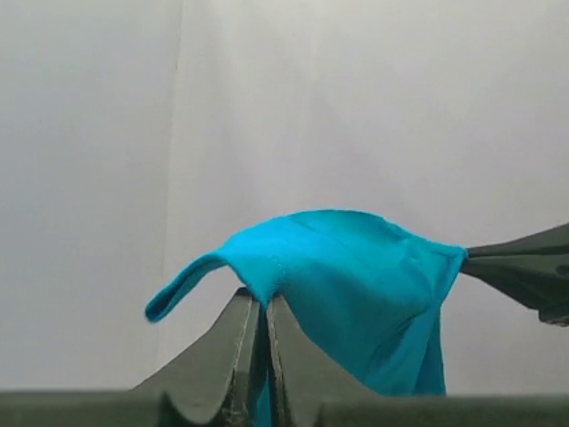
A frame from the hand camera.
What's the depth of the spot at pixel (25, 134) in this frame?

26.9 inches.

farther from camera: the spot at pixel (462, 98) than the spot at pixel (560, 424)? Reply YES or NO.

YES.

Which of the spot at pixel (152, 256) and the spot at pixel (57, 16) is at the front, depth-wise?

The spot at pixel (57, 16).

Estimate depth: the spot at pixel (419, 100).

29.7 inches.

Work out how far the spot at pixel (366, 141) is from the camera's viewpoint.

31.2 inches.

